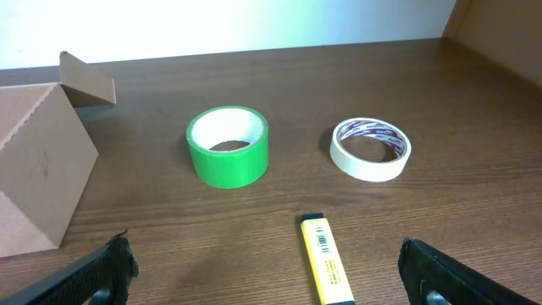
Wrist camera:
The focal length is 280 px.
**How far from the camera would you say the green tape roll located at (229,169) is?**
28.5 centimeters.

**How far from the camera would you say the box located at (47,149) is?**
24.9 centimeters.

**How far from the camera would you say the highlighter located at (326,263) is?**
22.6 centimeters.

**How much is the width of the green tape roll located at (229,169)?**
8.2 centimeters.

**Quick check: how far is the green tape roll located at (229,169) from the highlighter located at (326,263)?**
12.9 centimeters.

